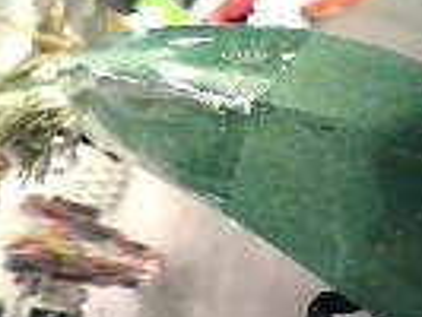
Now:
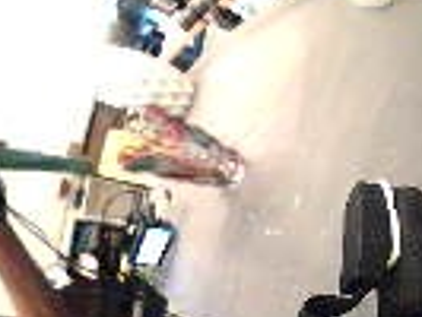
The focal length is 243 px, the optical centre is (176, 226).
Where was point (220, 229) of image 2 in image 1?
out of view
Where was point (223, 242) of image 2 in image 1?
out of view
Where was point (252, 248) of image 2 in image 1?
out of view
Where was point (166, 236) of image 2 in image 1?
out of view
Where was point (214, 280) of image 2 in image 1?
out of view
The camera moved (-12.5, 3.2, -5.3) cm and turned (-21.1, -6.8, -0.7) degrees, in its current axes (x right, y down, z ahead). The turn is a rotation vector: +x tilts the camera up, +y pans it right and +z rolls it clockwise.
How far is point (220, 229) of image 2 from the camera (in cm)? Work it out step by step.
Match in image 1: out of view, so can't triangulate
Depth by eye ≈ 52.5 cm
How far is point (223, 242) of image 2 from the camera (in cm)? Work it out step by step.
Match in image 1: out of view, so can't triangulate
Depth by eye ≈ 50.7 cm
